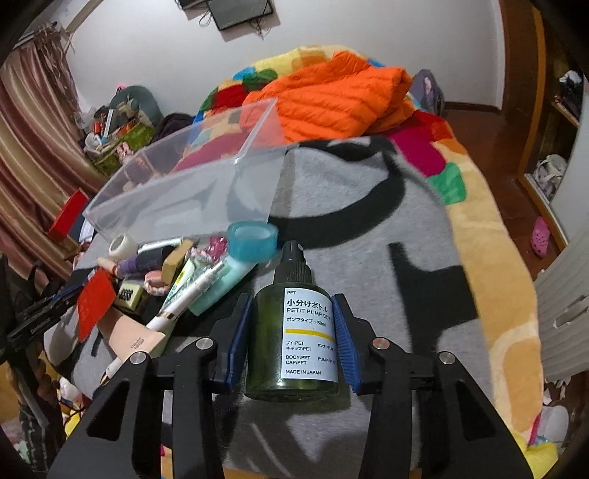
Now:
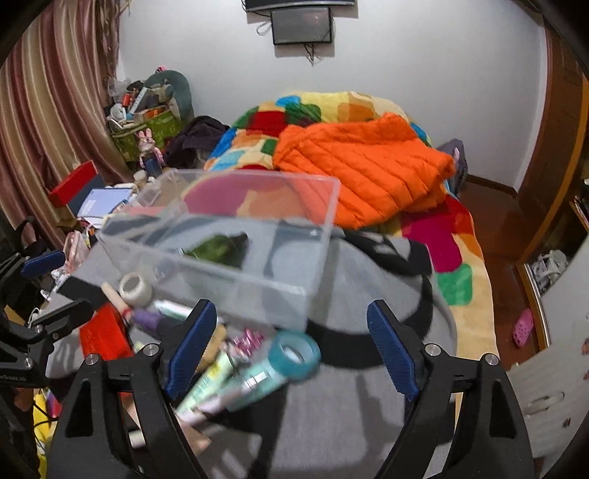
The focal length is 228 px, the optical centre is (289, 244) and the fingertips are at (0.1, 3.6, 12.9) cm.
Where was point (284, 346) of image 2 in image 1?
[236, 227]
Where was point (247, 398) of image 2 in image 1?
[208, 291]
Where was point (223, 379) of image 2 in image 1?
[186, 281]
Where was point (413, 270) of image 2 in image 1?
[373, 151]
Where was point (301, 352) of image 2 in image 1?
[252, 227]
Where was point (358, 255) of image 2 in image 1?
[312, 152]
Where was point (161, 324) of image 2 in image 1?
[138, 258]
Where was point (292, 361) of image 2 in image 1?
[245, 241]
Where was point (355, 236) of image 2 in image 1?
[309, 142]
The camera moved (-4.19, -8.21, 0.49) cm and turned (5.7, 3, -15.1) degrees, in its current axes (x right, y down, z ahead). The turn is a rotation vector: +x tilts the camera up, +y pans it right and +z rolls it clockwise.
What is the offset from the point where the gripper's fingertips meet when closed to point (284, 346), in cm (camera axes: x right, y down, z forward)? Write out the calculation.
Same point in image 1: (236, 227)
Lens distortion: too large to triangulate
Estimated depth ≈ 16.5 cm
Right of the camera ≈ -0.4 cm
Down from the camera ≈ 7.9 cm
Offset = (right, down, depth) − fingertips = (-0.4, 7.9, 16.5) − (0.1, 3.6, 12.9) = (-0.5, 4.3, 3.6) cm
Between the fingers? no
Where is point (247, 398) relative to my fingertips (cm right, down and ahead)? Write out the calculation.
Same point in image 1: (208, 291)
Lens distortion: too large to triangulate
Estimated depth ≈ 14.0 cm
Right of the camera ≈ -3.2 cm
Down from the camera ≈ 11.5 cm
Offset = (right, down, depth) − fingertips = (-3.2, 11.5, 14.0) − (0.1, 3.6, 12.9) = (-3.3, 7.9, 1.1) cm
Between the fingers? no
